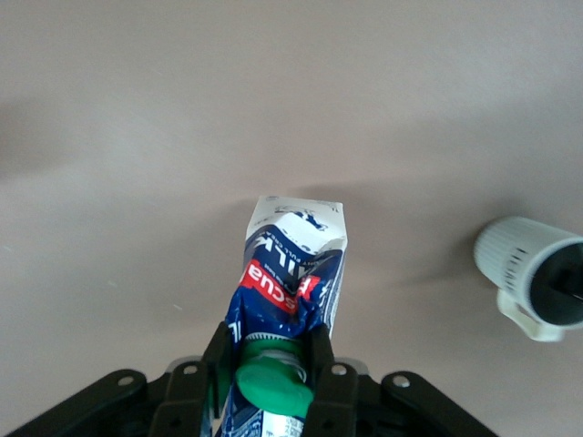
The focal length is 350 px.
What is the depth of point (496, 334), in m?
0.416
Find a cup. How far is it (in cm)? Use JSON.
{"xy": [531, 259], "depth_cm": 29.7}
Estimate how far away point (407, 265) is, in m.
0.399
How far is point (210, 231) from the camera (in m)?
0.399
